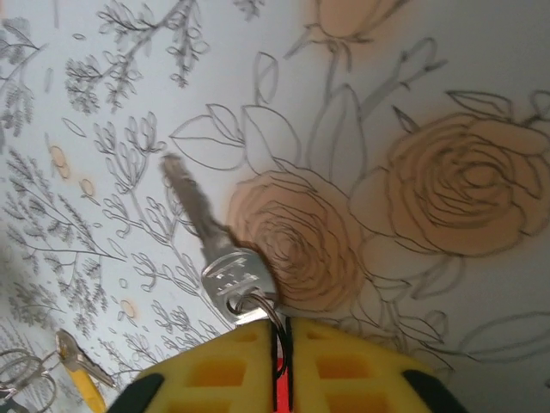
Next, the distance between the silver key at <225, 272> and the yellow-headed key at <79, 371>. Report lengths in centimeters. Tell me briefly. Around 17.2 centimetres, point to point.
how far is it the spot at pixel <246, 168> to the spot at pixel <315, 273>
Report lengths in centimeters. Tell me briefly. That's roughly 3.1 centimetres.
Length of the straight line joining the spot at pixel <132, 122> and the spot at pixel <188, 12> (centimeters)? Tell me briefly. I'd say 3.9 centimetres.
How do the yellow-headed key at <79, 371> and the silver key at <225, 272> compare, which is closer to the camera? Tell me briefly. The silver key is in front.
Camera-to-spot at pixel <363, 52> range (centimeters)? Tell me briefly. The camera is 6.0 centimetres from the spot at pixel <363, 52>.
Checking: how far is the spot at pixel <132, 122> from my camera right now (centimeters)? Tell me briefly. I'd say 10.1 centimetres.
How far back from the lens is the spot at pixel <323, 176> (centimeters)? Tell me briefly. I'd estimate 7.2 centimetres.
